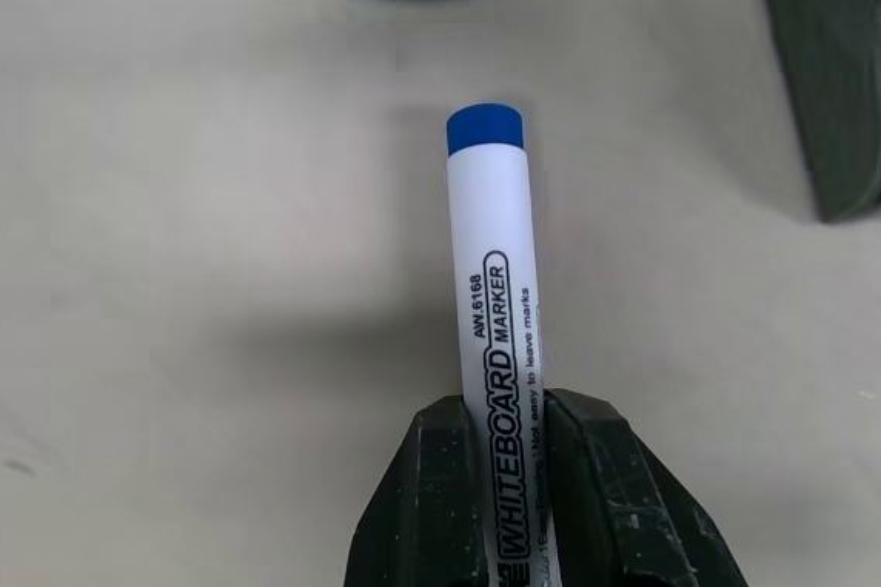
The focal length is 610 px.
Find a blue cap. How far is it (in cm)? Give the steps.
Position in the image: (485, 127)
Opposite edges: (446, 131), (522, 124)
Apparent size = √((522 - 446)² + (131 - 124)²) = 76 px
True size ≈ 1.2 cm
Distance = focal length × true size / apparent size = 610 × 1.2 / 76 = 9.6 cm
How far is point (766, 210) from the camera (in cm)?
11.1
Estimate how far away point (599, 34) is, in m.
0.113
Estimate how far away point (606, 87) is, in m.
0.113
